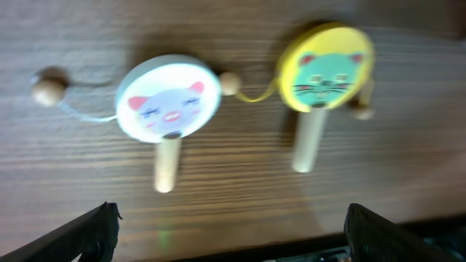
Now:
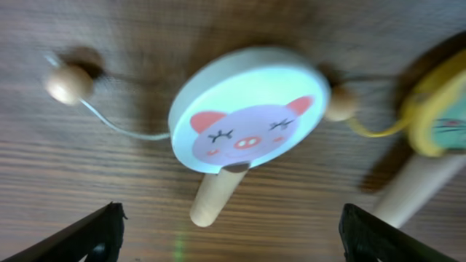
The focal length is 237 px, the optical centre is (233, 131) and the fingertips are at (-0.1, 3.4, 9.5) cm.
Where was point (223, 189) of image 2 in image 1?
[168, 154]
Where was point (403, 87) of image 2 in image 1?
[270, 68]
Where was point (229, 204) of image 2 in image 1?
[186, 175]
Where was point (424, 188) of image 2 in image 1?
[310, 136]
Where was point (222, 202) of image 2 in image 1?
[171, 166]
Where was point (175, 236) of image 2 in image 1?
[150, 213]
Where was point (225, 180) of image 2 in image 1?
[167, 146]
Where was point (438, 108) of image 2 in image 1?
[290, 78]
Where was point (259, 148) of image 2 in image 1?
[184, 120]
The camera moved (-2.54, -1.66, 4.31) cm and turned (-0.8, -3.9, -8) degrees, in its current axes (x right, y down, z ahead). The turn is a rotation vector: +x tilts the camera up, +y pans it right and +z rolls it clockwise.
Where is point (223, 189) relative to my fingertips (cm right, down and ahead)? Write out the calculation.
Match in image 1: (168, 154)
Lens distortion: small
Corrected for the turn = (168, 154) rotated by (0.8, 3.9, 8) degrees = (183, 142)
Parallax in y = 142 − 189 = -47 px
Pixels from centre = 142 − 131 = 11 px
Depth = (focal length × move down − pixels from centre × move ahead) ÷ parallax = (237 × (-1.66) − 11 × 4.31) ÷ (-47) = (-393.42 − 47.41) ÷ (-47) = -440.83 ÷ (-47) = 9.4 cm
Right of the camera = (x − centre x) × depth ÷ focal length = (223 − 233) × 9.4 ÷ 237 = -0.4 cm
Down from the camera = (y − centre y) × depth ÷ focal length = (189 − 131) × 9.4 ÷ 237 = 2.3 cm
From the fingertips = (right, down, depth) − fingertips = (-0.4, 2.3, 9.4) − (-0.1, 3.4, 9.5) = (-0.3, -1.1, -0.1) cm
Between the fingers? maybe
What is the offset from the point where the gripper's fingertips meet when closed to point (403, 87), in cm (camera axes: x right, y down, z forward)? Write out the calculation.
Match in image 1: (270, 68)
Lens distortion: small
Corrected for the turn = (270, 68) rotated by (0.8, 3.9, 8) degrees = (296, 71)
Parallax in x = 296 − 403 = -107 px
Pixels from centre = 296 − 233 = 63 px
Depth = (focal length × move right − pixels from centre × move ahead) ÷ parallax = (237 × (-2.54) − 63 × 4.31) ÷ (-107) = (-601.98 − 271.53) ÷ (-107) = -873.51 ÷ (-107) = 8.2 cm
Right of the camera = (x − centre x) × depth ÷ focal length = (403 − 233) × 8.2 ÷ 237 = 5.9 cm
Down from the camera = (y − centre y) × depth ÷ focal length = (87 − 131) × 8.2 ÷ 237 = -1.5 cm
From the fingertips = (right, down, depth) − fingertips = (5.9, -1.5, 8.2) − (-0.1, 3.4, 9.5) = (6.0, -4.9, -1.3) cm
Between the fingers? no
